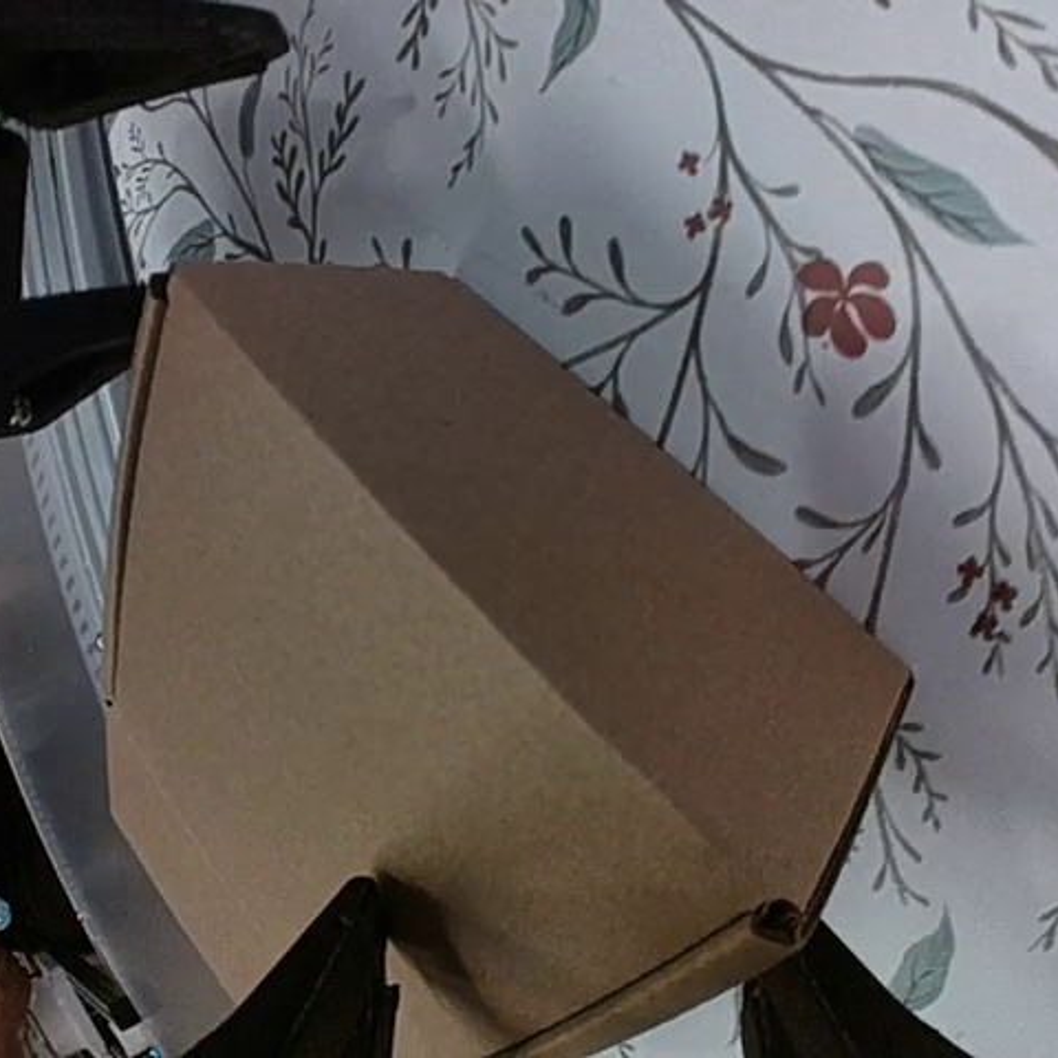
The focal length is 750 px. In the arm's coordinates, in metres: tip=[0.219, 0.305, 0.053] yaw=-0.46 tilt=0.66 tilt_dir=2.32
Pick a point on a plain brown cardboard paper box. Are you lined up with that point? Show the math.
Plain brown cardboard paper box: pixel (446, 644)
Spot straight below the gripper: (563, 912)
Offset right in the picture ≈ -0.005 m
Offset up in the picture ≈ 0.043 m
Picture right, in the arm's axes = (cos(yaw), sin(yaw)) = (cos(-0.46), sin(-0.46)) = (0.896, -0.444)
Picture up, in the arm's axes = (-sin(yaw), cos(yaw)) = (0.444, 0.896)
Move = offset right * picture right + offset up * picture up = -0.005 * (0.896, -0.444) + 0.043 * (0.444, 0.896) = (0.015, 0.041) m
Goal = tip + move = (0.219, 0.305) + (0.015, 0.041) = (0.234, 0.346) m
Length of the move = sqrt(0.015^2 + 0.041^2) = 0.044 m
Lined up (within 0.02 m)? 0.044 >= 0.02, so no
